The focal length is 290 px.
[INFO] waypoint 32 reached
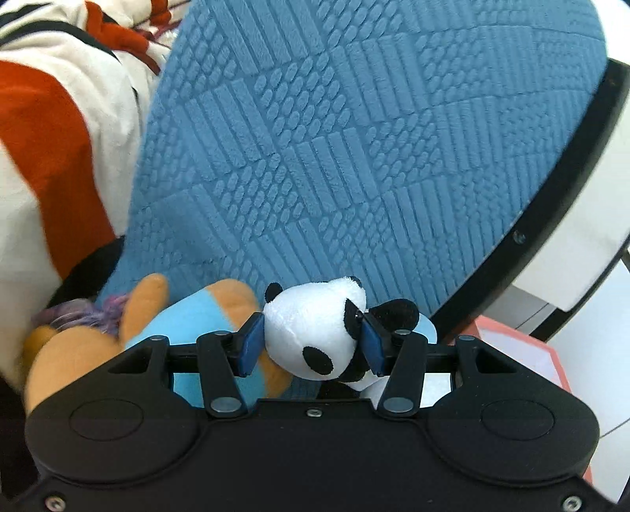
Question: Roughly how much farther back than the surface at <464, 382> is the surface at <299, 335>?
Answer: 3 inches.

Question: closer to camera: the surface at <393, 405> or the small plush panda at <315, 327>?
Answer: The surface at <393, 405>.

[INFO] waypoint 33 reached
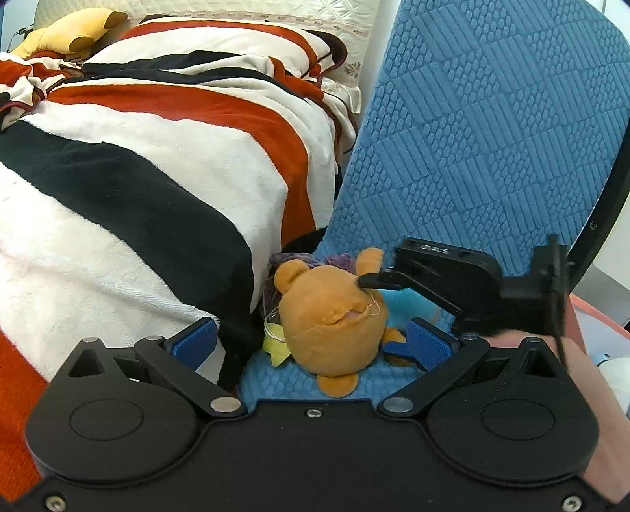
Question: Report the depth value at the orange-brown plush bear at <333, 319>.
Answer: 11 inches.

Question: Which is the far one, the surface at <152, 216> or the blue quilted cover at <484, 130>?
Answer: The blue quilted cover at <484, 130>.

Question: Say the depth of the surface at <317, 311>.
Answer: 11 inches.

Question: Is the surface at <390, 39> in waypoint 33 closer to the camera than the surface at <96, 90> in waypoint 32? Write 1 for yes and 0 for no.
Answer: 0

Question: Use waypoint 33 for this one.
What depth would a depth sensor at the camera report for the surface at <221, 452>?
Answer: 2 inches.

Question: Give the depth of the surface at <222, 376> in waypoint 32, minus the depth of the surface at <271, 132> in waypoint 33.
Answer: -11 inches.

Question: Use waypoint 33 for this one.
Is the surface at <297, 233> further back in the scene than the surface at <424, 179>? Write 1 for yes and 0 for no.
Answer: 1

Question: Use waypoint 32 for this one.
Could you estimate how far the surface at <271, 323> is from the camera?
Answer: 5 inches.

